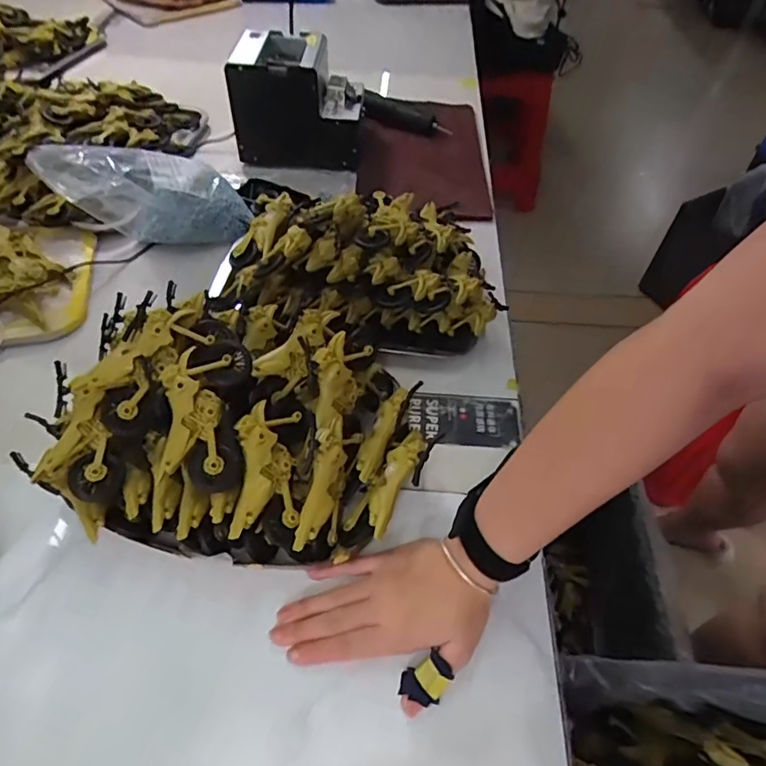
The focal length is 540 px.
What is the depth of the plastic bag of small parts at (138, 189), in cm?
65.1
